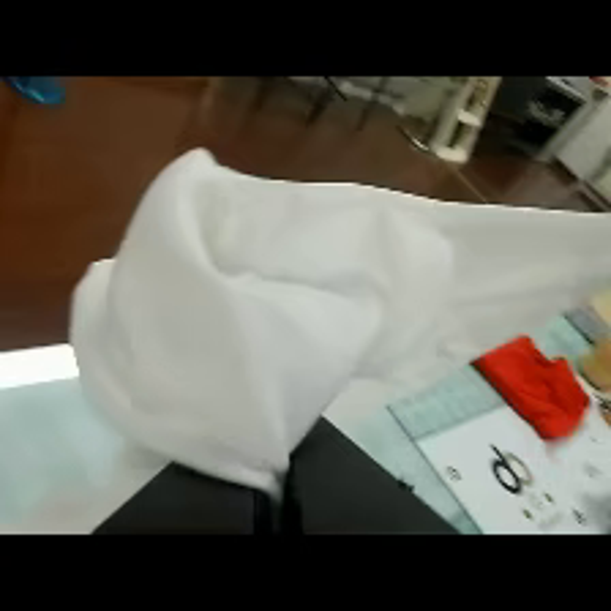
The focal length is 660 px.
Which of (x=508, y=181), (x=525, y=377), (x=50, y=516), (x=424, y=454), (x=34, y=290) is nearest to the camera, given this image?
(x=50, y=516)

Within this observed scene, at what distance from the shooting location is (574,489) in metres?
1.20

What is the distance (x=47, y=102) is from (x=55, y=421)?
58.7 centimetres

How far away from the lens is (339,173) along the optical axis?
1.55 metres

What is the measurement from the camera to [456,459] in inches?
41.39

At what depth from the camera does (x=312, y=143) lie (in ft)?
5.15

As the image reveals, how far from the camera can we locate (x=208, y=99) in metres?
1.39

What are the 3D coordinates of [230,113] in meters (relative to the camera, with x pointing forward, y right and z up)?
(1.415, -0.117, 0.439)

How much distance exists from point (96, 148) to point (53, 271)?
1.008ft

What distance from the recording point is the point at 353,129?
1.80 m

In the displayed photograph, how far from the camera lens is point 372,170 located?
5.515 ft

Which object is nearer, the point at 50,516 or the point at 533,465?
the point at 50,516

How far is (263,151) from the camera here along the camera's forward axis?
1387mm

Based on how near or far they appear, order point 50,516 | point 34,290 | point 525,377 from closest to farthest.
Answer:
point 50,516 → point 34,290 → point 525,377

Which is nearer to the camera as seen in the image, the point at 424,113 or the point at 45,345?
the point at 45,345

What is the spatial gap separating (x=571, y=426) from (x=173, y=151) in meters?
0.97

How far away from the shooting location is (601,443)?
54.88 inches

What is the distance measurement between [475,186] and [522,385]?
0.96m

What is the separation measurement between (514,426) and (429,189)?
83.3 centimetres

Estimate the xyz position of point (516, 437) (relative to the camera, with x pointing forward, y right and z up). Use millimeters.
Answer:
(1205, 427, -224)

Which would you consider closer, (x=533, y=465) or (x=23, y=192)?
(x=23, y=192)

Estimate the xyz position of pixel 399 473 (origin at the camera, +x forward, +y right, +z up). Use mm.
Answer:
(946, 166, -227)

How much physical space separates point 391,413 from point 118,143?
0.63m
